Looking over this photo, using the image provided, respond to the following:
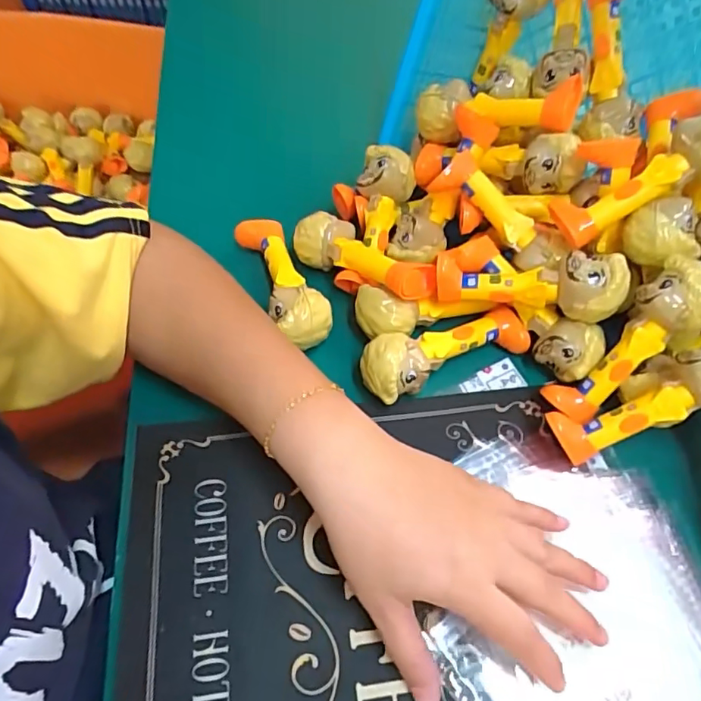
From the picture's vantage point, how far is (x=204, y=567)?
314 millimetres

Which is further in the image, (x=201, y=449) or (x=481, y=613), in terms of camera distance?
(x=201, y=449)

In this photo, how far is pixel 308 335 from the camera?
1.226ft

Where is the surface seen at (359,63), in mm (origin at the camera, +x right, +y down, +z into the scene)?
(28, -850, 1599)

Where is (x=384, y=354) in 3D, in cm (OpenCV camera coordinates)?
(2.3, 0.3, 35.2)

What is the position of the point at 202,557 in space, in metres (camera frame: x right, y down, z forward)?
(-0.088, 0.124, 0.317)

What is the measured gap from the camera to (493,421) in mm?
371

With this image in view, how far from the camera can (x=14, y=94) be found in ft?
3.013

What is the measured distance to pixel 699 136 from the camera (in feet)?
1.081

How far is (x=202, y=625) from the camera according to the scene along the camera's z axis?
0.974ft

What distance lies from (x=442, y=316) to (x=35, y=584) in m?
0.297

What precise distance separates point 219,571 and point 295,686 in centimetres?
7.6

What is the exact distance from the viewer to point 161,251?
0.334 m

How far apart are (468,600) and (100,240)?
276 millimetres

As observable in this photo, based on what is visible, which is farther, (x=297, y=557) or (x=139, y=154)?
(x=139, y=154)

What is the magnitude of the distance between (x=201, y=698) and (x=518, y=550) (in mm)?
185

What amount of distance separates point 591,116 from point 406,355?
237 millimetres

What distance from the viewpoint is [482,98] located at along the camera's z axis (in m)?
0.417

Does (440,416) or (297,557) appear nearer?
(297,557)

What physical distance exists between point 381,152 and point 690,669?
1.304ft

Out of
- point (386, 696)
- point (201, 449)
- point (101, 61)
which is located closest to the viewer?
point (386, 696)

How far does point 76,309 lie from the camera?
28.7cm

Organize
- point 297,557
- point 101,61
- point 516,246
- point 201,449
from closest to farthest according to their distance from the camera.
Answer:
point 297,557
point 201,449
point 516,246
point 101,61
